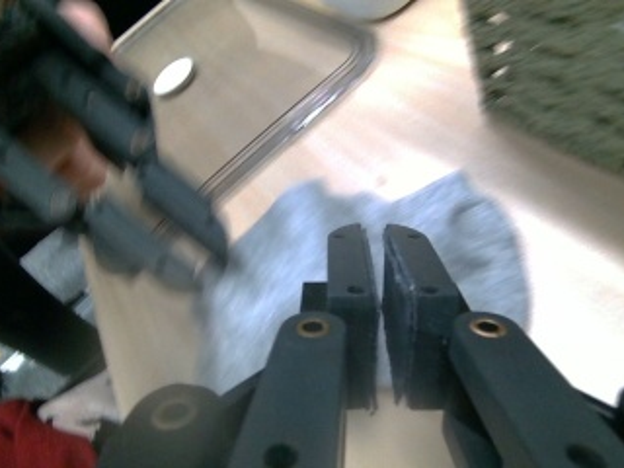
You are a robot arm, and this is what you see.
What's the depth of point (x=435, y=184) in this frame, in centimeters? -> 16.8
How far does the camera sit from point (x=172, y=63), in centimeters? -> 35.5
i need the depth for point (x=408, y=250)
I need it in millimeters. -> 92
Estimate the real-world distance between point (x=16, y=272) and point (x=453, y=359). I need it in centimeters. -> 44.9
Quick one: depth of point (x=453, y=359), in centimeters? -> 6.8
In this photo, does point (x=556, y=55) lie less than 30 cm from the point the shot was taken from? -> yes
